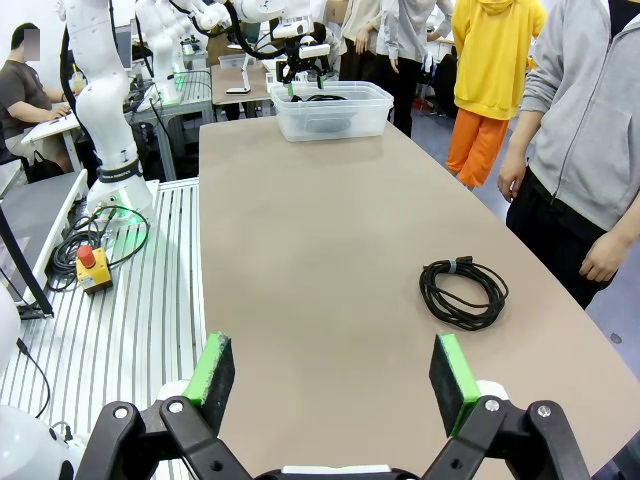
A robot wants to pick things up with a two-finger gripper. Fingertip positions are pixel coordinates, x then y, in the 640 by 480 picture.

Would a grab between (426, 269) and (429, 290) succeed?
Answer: No

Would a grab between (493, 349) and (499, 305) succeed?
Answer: No

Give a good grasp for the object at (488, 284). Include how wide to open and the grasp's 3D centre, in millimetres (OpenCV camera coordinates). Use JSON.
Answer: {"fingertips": [[477, 300], [507, 312]], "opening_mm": 52, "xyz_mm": [261, 90, 511]}

